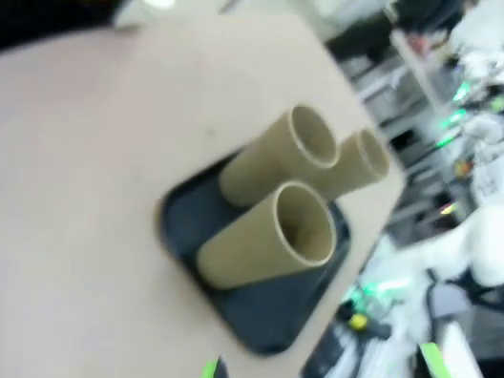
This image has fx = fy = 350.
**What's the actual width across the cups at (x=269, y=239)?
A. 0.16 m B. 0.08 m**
B

